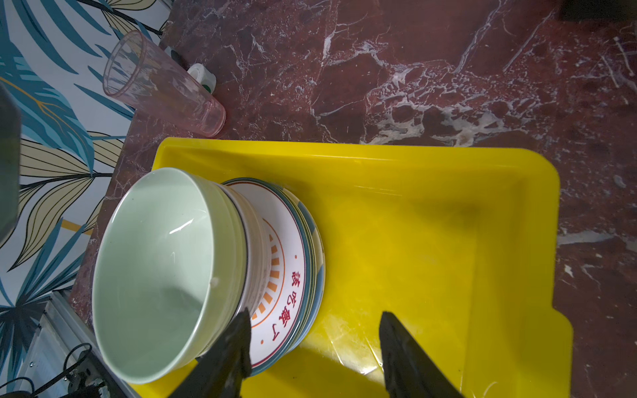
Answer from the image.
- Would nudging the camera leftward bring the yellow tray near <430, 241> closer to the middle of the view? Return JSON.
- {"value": "no"}
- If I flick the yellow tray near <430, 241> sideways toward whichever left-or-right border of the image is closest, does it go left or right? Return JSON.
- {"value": "right"}
